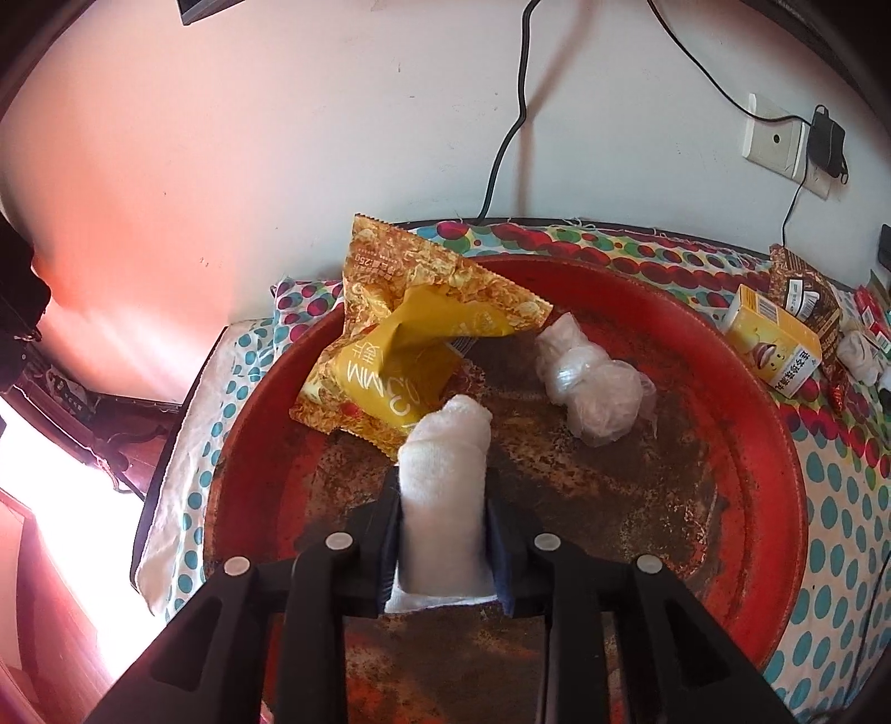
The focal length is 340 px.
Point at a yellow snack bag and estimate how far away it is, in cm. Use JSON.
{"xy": [412, 295], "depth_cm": 16.4}
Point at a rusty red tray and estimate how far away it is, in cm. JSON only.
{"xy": [706, 493], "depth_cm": 14.7}
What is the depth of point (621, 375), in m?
0.15
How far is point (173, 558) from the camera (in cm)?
30.1
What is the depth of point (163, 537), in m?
0.32
